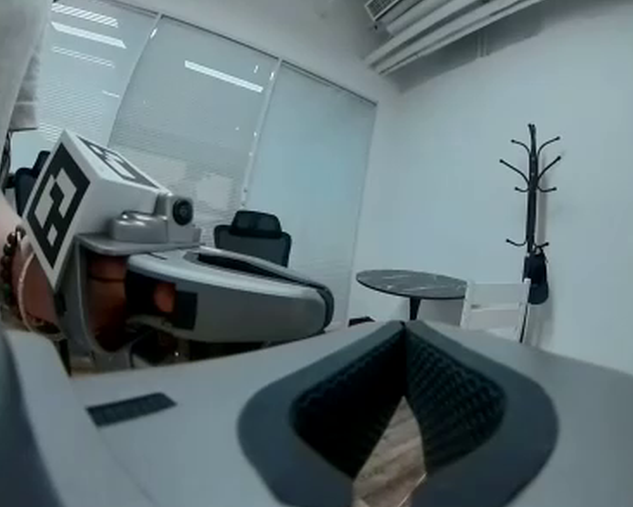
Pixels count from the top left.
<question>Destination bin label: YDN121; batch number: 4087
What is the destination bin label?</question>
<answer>YDN121</answer>
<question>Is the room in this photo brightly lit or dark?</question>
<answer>Brightly lit</answer>
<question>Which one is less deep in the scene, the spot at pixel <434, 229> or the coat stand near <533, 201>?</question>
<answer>The coat stand near <533, 201>.</answer>
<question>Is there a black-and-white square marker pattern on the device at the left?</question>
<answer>Yes, the device at the left has a black-and-white square marker pattern on it.</answer>
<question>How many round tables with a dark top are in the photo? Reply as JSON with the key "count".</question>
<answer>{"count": 1}</answer>
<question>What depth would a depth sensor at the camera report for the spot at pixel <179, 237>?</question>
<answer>About 18.2 cm.</answer>
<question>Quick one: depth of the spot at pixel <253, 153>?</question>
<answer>About 210.3 cm.</answer>
